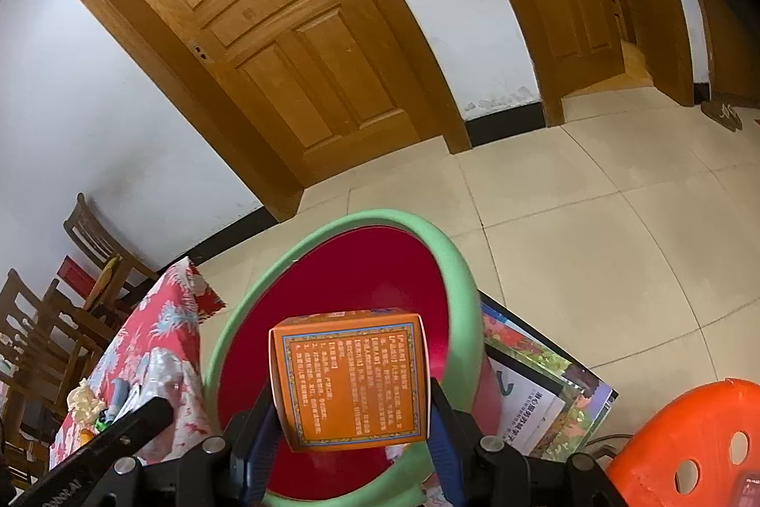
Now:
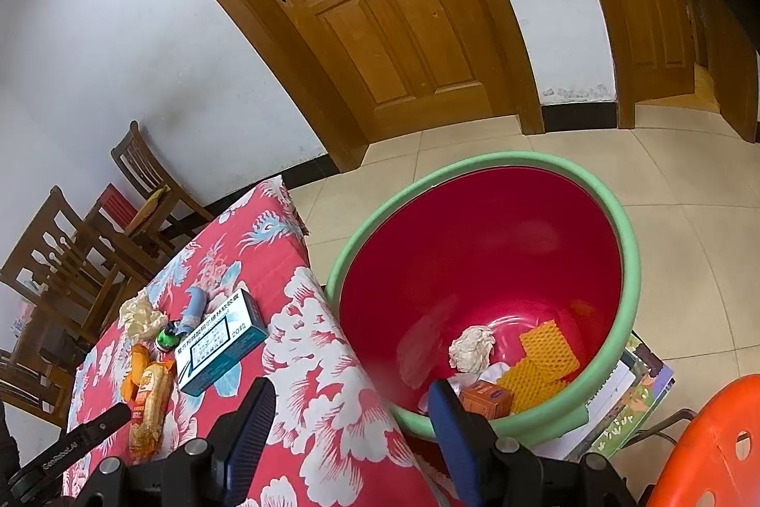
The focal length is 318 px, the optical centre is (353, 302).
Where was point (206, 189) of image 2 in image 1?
[157, 253]
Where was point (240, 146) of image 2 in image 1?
[181, 208]
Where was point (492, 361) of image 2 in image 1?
hidden
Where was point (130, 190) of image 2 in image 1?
[86, 261]
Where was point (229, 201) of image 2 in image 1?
hidden
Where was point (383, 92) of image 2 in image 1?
[309, 136]
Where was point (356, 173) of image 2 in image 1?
[292, 221]
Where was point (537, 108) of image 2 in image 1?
[460, 125]
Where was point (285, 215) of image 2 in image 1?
[183, 303]
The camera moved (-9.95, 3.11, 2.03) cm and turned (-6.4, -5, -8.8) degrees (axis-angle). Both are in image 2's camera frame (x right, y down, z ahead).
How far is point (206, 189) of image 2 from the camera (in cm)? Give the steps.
Same point in image 1: (157, 253)
Lens distortion: too large to triangulate
Depth by eye: about 177.4 cm
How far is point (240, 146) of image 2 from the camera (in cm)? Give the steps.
Same point in image 1: (181, 208)
Lens distortion: too large to triangulate
Depth by eye: about 145.7 cm
